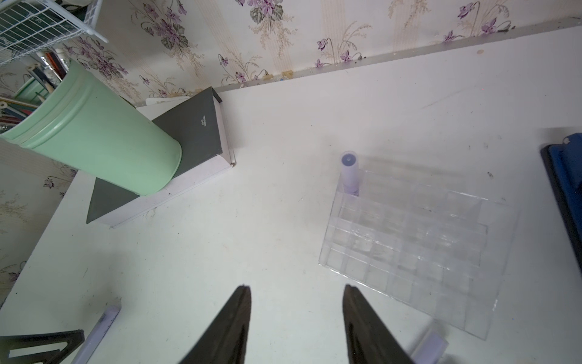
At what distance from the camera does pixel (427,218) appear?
24.3cm.
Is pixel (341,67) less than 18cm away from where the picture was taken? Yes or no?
No.
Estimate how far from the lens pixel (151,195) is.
34.8cm.
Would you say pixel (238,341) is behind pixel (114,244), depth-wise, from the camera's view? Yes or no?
No.
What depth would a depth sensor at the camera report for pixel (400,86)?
33.2cm.
